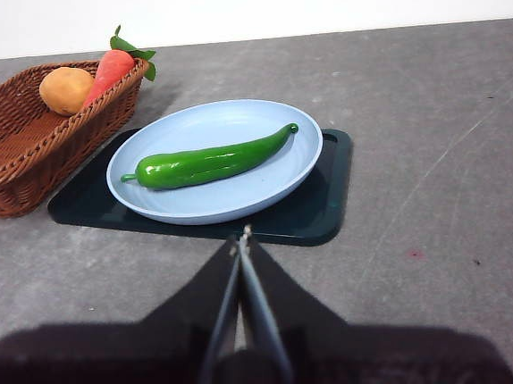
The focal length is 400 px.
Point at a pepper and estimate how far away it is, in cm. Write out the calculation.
Position in the image: (208, 161)
Edge pixels: (122, 182), (284, 145)
Span in pixels = sqrt((284 - 122)^2 + (182 - 145)^2) = 166 px
Physical span ≈ 15.5 cm
Depth = focal length * physical span / span in pixels = 400 * 15.5 / 166 = 37.3 cm
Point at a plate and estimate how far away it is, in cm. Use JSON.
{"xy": [296, 183], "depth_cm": 31.1}
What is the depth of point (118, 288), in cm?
28.9
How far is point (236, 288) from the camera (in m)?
0.11
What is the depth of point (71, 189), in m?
0.40
